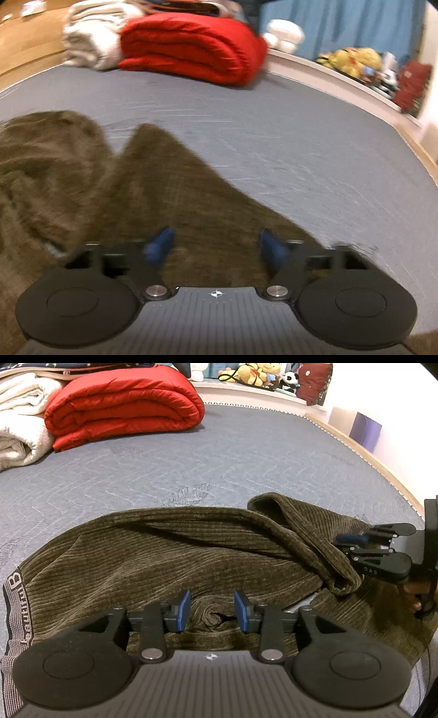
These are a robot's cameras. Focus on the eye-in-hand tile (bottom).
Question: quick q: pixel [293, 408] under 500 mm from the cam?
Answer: No.

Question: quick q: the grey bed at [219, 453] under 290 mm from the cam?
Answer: No.

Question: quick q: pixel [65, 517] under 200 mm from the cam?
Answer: No.

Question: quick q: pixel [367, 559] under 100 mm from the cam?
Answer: No.

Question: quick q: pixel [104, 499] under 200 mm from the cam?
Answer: No.

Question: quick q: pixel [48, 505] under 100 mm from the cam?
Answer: No.

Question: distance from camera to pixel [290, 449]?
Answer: 649 mm.

